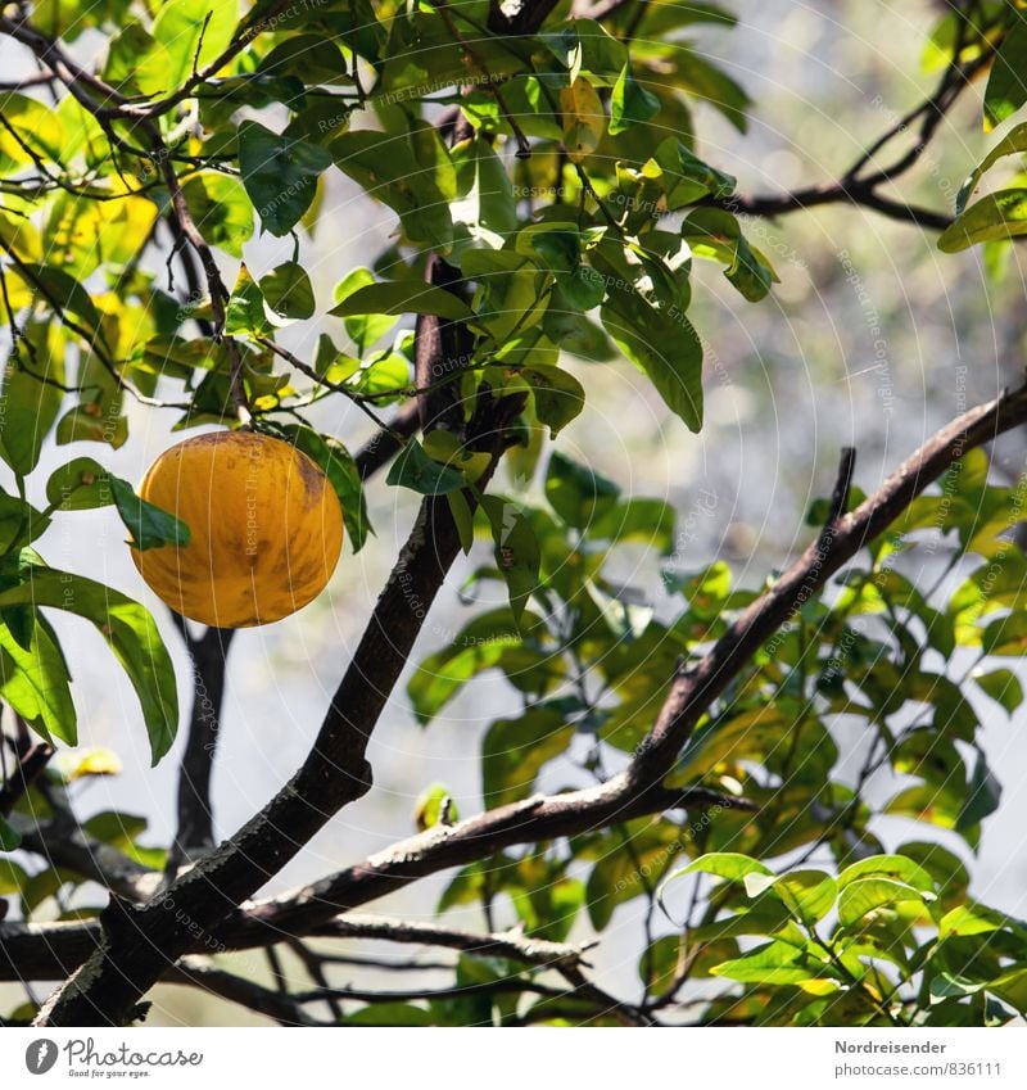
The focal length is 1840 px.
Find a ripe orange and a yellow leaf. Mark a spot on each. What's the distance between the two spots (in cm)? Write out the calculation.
Ripe orange: pixel (241, 529), depth ≈ 74.1 cm
Yellow leaf: pixel (582, 120), depth ≈ 80.2 cm
Offset across the image ≈ 22.6 cm
Depth offset = 80.2 − 74.1 = 6.1 cm
Total distance = √(offset across the image² + depth offset²) = √(22.6² + 6.1²) = 23.4 cm
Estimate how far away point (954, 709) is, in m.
1.047
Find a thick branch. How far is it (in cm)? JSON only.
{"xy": [295, 804], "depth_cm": 81.6}
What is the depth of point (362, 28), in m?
0.825
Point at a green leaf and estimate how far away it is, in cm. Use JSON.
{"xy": [660, 351], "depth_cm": 79.0}
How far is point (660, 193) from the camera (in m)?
0.768
